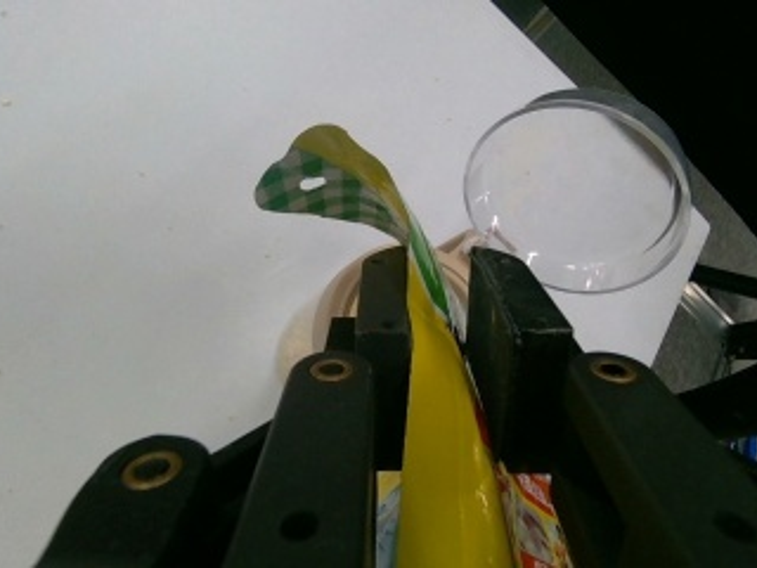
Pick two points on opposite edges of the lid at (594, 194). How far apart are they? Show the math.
True size ≈ 7.7 cm
Edges: (497, 123), (676, 255)
Size in pixels = √((676 − 497)² + (255 − 123)²) = 222 px
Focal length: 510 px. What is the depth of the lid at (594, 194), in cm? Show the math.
Distance from the camera = focal length × true size / size in pixels = 510 × 7.7 / 222 = 17.7 cm
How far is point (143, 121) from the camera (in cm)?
27.8
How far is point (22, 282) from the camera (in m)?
0.238
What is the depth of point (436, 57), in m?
0.369
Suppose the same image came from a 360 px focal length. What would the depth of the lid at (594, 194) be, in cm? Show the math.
Distance from the camera = focal length × true size / size in pixels = 360 × 7.7 / 222 = 12.5 cm
